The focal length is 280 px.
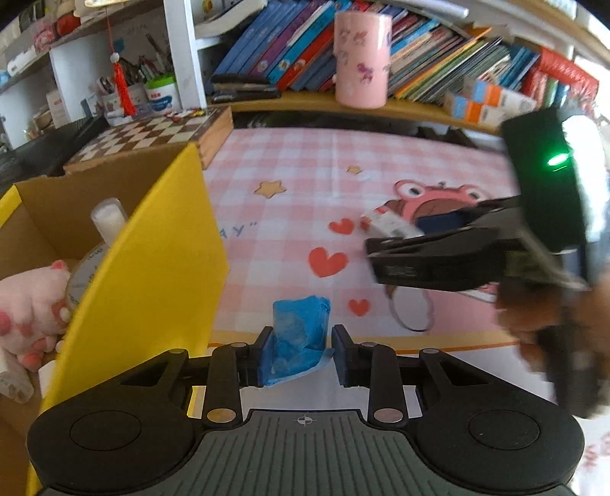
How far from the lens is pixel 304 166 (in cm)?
34.8

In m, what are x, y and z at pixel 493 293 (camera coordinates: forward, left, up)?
(0.216, -0.169, -0.028)

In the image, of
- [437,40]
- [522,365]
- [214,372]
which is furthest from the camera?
[437,40]

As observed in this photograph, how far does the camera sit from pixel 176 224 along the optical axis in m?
0.14

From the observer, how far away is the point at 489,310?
0.20 meters

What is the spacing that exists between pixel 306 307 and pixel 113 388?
0.334 feet

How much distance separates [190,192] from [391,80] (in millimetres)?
453

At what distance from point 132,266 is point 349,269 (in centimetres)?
17.2

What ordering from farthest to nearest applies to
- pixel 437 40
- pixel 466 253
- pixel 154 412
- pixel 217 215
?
pixel 437 40
pixel 217 215
pixel 466 253
pixel 154 412

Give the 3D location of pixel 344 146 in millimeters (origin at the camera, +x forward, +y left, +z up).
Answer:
(386, -55, 168)

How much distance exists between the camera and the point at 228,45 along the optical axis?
418mm

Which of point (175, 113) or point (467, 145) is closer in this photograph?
point (175, 113)

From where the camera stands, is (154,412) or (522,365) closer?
(154,412)

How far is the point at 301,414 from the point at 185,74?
1.664 feet

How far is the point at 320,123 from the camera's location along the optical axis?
47.4cm

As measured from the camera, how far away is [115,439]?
4.4 centimetres

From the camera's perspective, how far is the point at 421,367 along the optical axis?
3.36 inches

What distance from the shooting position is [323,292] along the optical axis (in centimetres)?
22.3

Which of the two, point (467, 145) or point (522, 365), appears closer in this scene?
point (522, 365)

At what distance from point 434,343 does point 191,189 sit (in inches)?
7.71

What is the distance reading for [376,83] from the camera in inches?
14.50

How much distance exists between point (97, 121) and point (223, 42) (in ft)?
1.04

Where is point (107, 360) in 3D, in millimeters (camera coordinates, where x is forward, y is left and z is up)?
(85, 77, -38)
